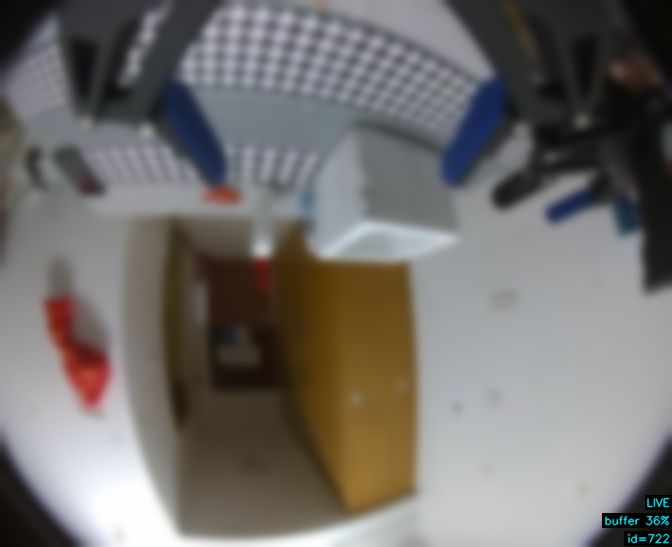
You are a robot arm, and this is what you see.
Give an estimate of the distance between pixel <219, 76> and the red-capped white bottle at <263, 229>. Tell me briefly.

Around 0.290 metres.

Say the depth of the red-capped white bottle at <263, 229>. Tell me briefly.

Estimated at 0.467 metres.

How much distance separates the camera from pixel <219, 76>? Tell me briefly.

The camera is 0.225 metres from pixel <219, 76>.

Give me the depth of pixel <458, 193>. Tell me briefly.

0.572 metres.

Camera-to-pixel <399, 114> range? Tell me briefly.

It's 0.322 metres away.

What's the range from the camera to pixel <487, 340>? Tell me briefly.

Roughly 1.163 metres.

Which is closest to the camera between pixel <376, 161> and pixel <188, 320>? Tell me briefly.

Pixel <376, 161>, it seems.

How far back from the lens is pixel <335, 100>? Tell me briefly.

0.293 metres or so.

